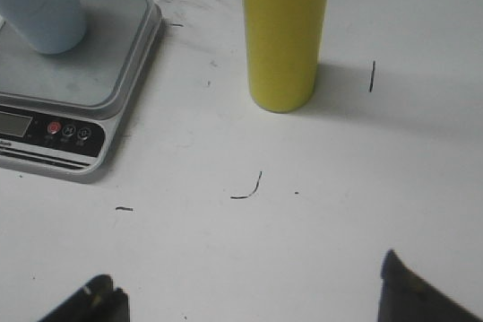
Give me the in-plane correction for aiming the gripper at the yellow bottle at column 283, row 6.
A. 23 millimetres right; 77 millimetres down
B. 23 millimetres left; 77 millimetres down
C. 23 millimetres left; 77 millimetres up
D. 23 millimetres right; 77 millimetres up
D
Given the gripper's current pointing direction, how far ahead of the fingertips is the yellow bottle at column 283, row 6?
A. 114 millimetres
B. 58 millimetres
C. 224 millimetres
C
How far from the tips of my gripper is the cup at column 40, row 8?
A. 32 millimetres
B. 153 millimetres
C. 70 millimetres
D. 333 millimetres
D
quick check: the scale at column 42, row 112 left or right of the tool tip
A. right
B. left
B
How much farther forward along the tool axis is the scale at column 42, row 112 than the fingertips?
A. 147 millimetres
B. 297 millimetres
B
